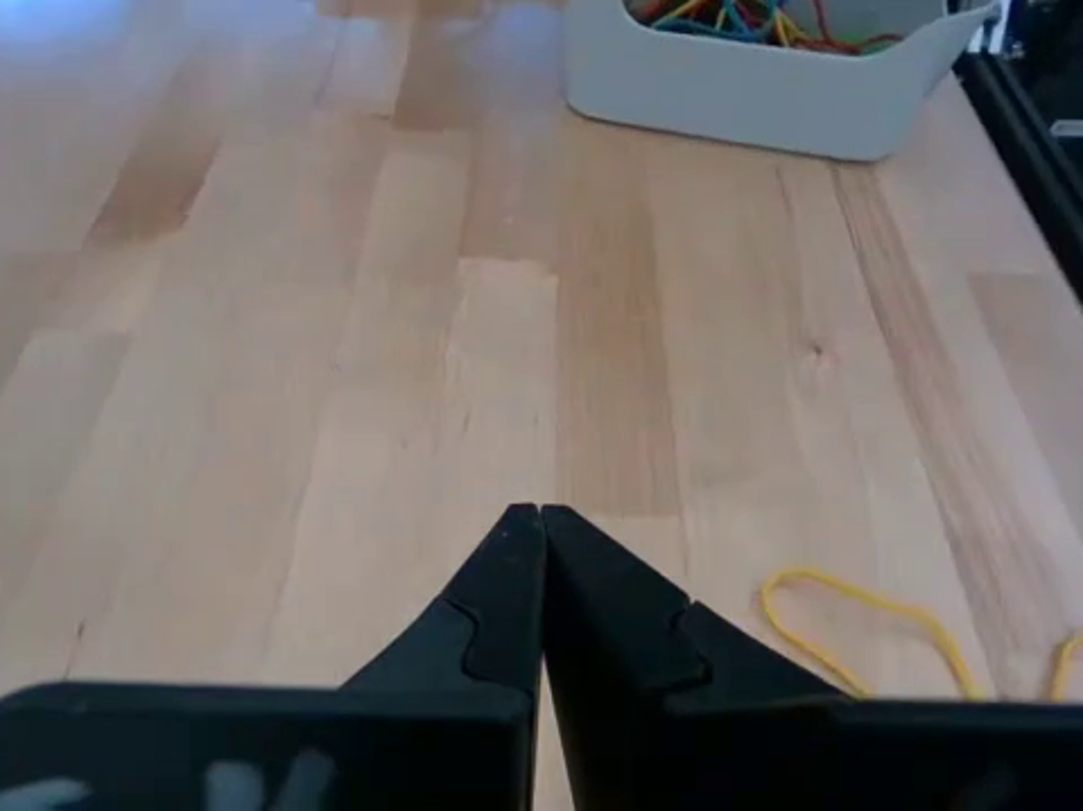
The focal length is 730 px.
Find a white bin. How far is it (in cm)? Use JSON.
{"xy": [817, 102], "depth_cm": 36.0}
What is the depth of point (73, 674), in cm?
24.1
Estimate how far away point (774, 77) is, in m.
0.355
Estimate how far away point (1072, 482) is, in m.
0.274
